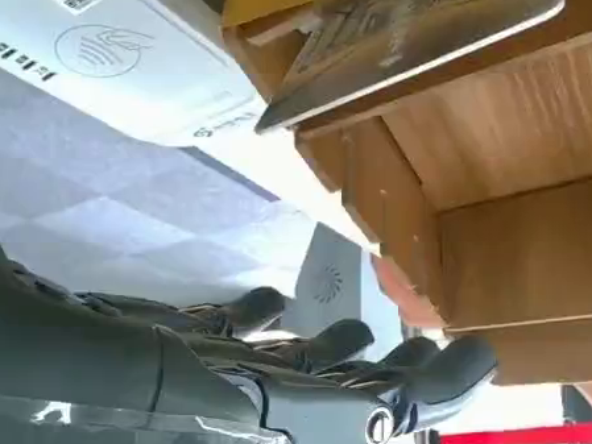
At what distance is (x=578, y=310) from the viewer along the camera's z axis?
0.188 m

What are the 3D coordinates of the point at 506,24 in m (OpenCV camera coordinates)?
(0.030, -0.028, 0.077)

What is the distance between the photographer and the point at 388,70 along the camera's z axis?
8.9 centimetres

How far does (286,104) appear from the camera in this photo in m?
0.104

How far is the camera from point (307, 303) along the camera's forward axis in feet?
4.764

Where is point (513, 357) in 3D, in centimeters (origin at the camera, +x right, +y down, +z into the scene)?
(8.7, 5.4, 22.1)

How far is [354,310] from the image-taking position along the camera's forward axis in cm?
136.6

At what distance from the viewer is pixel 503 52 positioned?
13.1 centimetres

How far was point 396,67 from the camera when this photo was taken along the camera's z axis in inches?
3.46

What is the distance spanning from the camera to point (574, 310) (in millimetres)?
189

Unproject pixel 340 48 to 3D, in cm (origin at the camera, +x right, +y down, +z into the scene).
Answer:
(0.9, -3.4, 11.1)

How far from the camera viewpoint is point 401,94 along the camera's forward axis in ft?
0.480
